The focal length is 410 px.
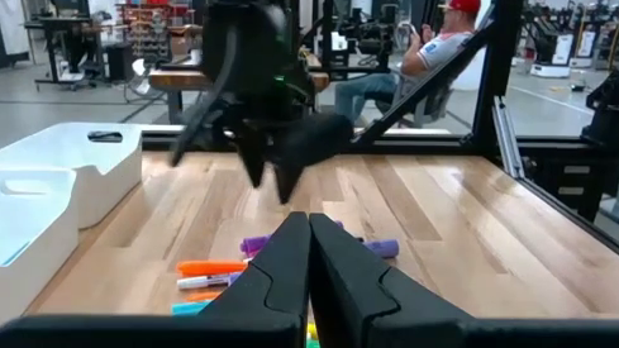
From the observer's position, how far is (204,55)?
28.5 cm

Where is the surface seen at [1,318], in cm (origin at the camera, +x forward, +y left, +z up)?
(30.6, 24.4, -11.5)

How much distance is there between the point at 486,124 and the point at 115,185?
24.69 inches

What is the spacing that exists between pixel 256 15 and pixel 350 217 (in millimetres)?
320

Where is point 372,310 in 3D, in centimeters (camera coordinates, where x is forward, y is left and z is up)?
(6.2, -0.9, -2.0)

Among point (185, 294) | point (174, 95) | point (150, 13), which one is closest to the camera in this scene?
point (185, 294)

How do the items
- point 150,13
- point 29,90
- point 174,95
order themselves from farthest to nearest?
point 29,90 → point 150,13 → point 174,95

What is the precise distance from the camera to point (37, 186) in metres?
0.434

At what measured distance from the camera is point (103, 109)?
12.930 feet

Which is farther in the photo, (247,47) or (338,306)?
(247,47)

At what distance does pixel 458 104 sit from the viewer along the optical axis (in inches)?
134.72

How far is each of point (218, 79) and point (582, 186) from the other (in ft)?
2.547

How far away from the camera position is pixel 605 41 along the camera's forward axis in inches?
168.70

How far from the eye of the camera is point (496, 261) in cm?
45.4

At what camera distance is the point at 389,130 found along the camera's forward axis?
0.814 meters

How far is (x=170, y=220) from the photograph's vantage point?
0.503m

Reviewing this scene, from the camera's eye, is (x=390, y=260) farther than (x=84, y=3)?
No

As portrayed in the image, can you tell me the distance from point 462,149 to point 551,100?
3.852 meters

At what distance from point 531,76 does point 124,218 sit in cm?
520.3

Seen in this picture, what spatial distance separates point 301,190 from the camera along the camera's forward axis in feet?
1.990

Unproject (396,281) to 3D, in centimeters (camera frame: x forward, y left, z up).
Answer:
(7.1, -1.5, -1.8)

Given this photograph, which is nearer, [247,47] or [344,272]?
[344,272]

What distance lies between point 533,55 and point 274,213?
481.1cm
